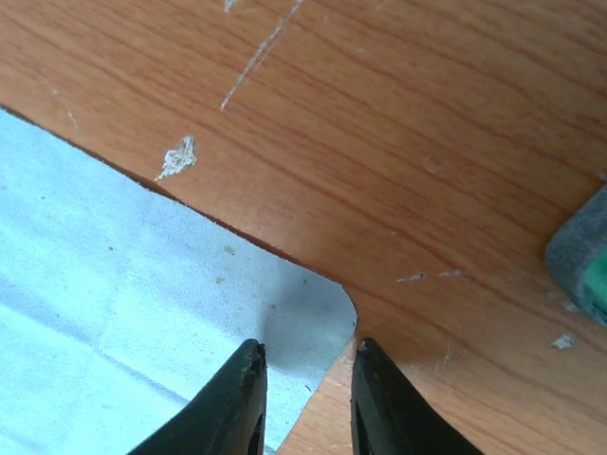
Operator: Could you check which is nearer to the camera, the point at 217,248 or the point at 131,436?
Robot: The point at 217,248
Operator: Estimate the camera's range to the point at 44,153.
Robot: 0.094 m
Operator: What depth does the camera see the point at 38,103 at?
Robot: 0.090 m
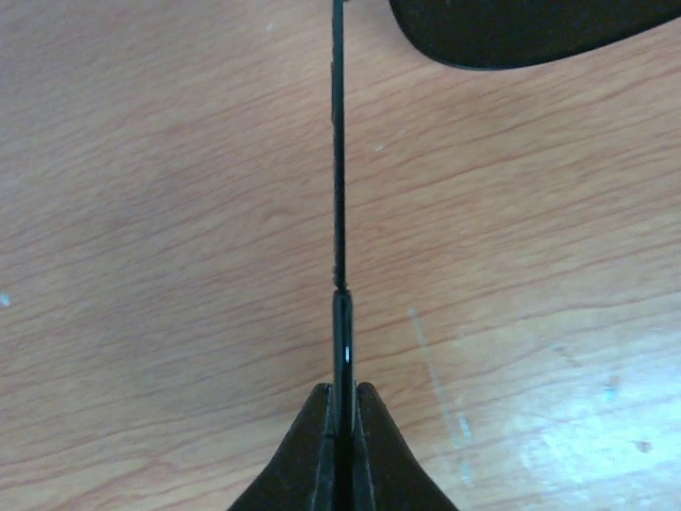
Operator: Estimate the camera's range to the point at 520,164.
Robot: 0.098 m
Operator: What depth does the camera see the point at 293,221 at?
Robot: 0.105 m
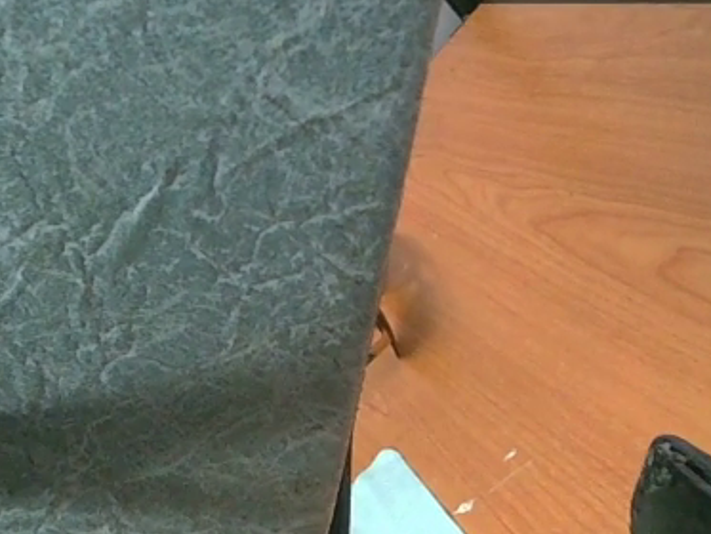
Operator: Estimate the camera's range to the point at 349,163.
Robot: 0.075 m
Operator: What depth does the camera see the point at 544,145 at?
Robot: 0.582 m
